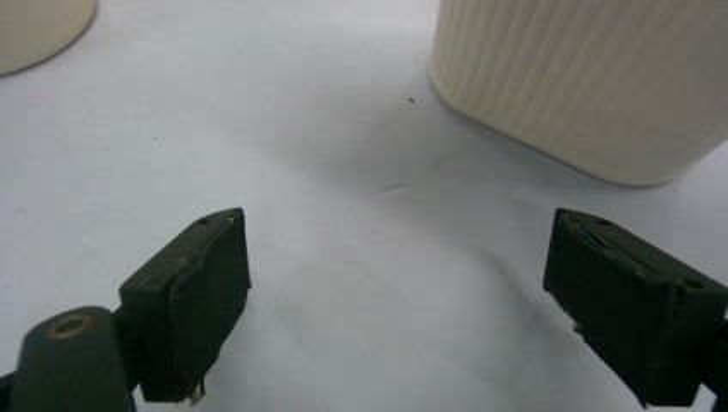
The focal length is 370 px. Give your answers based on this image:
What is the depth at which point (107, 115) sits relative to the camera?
145mm

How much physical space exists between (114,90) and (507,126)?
155 millimetres

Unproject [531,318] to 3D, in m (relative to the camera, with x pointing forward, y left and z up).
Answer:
(0.105, -0.047, -0.032)

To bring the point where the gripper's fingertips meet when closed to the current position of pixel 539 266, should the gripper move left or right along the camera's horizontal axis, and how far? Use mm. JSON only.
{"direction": "right", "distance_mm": 44}

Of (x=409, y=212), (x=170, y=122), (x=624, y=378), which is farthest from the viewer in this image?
(x=170, y=122)

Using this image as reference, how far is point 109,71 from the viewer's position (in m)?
0.157

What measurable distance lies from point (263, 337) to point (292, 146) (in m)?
0.066

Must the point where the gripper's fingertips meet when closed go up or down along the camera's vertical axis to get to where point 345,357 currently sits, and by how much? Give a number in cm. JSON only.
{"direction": "down", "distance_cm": 3.5}

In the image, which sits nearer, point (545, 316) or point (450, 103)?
point (545, 316)

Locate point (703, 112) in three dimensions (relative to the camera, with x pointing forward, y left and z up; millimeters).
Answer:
(95, -87, 24)

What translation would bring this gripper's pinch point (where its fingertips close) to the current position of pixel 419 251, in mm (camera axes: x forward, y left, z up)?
(2, -8, -8)

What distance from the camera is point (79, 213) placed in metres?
0.124

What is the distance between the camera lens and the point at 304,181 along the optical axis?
12.8 centimetres

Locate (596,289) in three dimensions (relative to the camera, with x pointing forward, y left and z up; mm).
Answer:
(73, -46, -17)

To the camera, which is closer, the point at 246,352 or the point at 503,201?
the point at 246,352

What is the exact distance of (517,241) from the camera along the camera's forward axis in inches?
4.55

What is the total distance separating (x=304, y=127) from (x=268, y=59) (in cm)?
4.2

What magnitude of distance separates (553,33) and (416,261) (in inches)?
2.88

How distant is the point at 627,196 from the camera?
12.2 cm

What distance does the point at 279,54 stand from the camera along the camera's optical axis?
0.159m

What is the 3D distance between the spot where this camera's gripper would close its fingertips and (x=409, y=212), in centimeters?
1.2

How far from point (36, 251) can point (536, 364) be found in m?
0.154

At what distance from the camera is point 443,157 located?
13.2cm

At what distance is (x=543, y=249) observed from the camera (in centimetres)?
11.4

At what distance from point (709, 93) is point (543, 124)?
39mm

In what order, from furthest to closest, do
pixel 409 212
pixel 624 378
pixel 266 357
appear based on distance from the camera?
pixel 409 212
pixel 266 357
pixel 624 378

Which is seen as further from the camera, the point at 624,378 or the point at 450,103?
the point at 450,103
